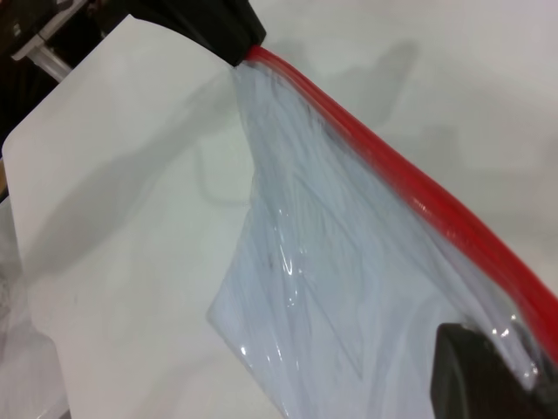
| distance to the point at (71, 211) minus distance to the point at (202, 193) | 0.109 m |
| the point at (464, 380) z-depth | 0.096 m |
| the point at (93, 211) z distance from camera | 0.587 m |
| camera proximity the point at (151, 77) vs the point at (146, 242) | The point at (146, 242) |
